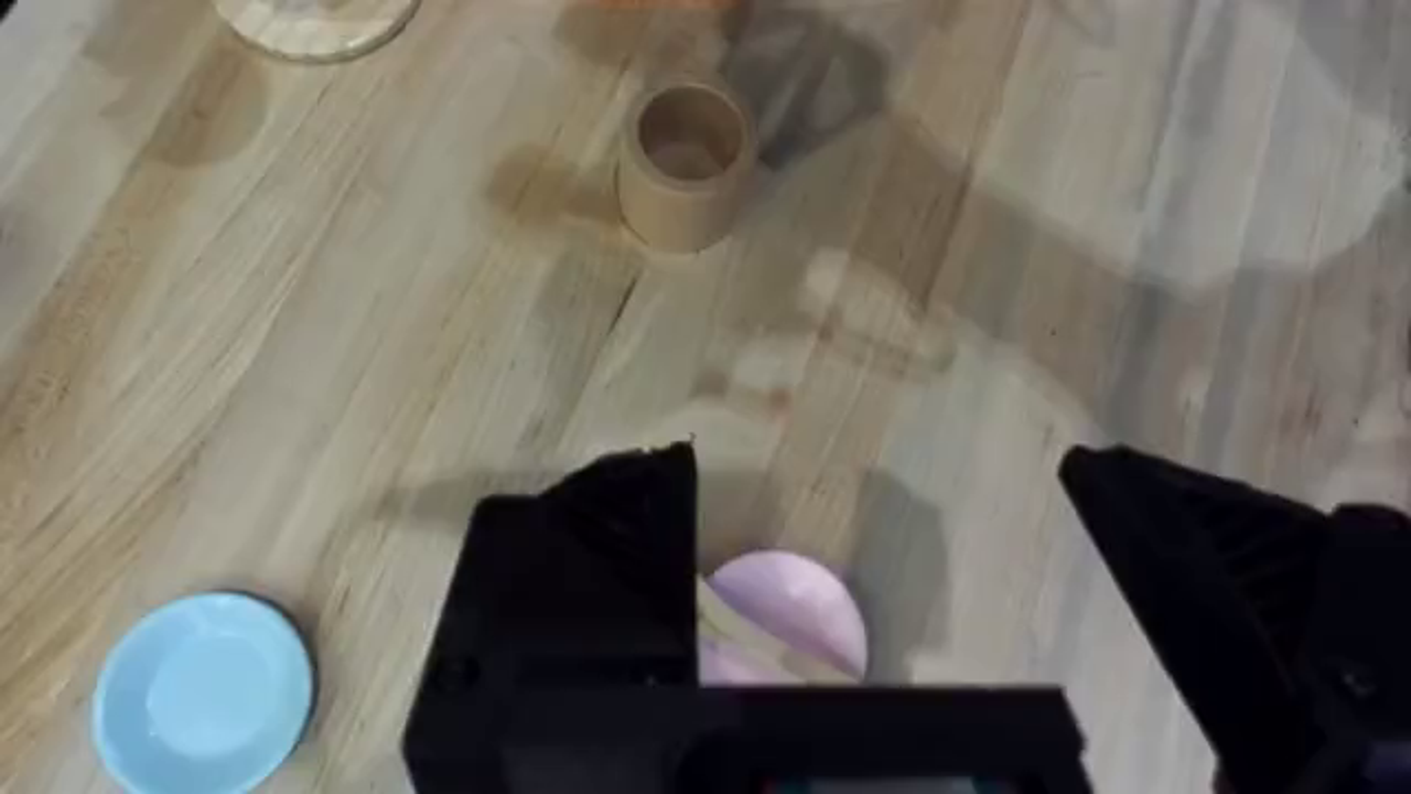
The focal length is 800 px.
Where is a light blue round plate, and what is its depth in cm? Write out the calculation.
Location: (203, 698)
Opposite edges: (95, 693), (311, 693)
Span in pixels = 311 - 95 = 216 px
Actual span ≈ 7.9 cm
Depth = focal length * actual span / span in pixels = 800 * 7.9 / 216 = 29.3 cm
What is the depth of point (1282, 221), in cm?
42.2
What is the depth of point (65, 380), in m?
0.34
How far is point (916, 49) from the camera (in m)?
0.42
